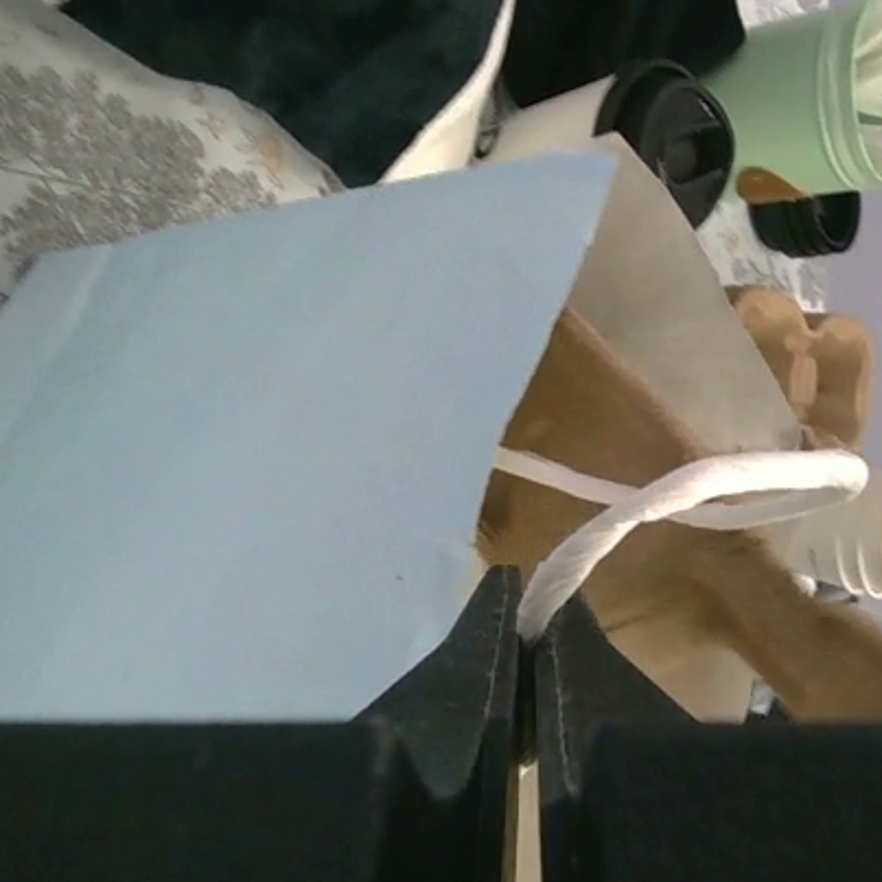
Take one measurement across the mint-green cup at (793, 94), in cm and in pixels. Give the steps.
Real span ≈ 9.7 cm
Endpoints: (784, 20), (806, 192)
Apparent span = √((806 − 784)² + (192 − 20)²) = 173 px
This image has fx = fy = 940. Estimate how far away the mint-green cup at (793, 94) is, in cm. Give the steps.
Depth = focal length × real span / apparent span = 940 × 9.7 / 173 = 52.7 cm
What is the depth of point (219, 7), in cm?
33.5
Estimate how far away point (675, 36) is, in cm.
53.2
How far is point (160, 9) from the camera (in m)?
0.329
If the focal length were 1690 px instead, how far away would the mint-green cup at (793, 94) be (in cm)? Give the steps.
Depth = focal length × real span / apparent span = 1690 × 9.7 / 173 = 94.8 cm
